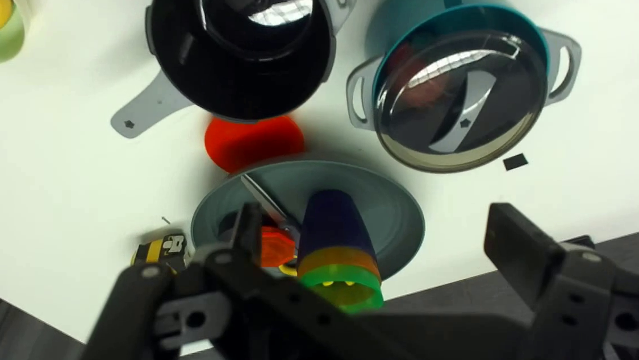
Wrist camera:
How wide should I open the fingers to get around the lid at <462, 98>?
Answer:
Maybe 11.0 centimetres.
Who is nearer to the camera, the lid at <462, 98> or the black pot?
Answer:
The lid is closer to the camera.
